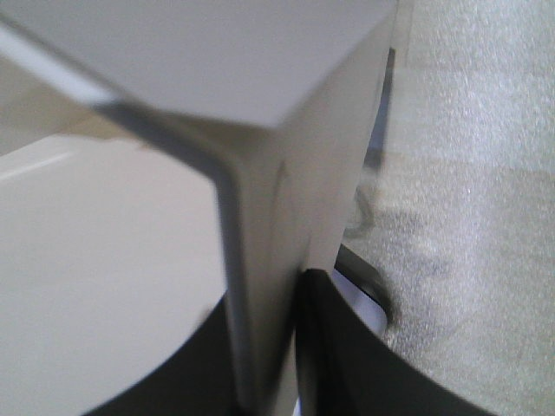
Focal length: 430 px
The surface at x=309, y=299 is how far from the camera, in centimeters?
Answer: 9.9 cm
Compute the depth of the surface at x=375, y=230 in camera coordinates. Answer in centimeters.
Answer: 73.4 cm
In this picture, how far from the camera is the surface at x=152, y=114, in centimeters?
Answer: 6.6 cm
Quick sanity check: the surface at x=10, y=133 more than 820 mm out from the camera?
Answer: no
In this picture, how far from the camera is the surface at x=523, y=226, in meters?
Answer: 0.647 m
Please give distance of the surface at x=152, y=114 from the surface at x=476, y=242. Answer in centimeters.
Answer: 69.8 cm
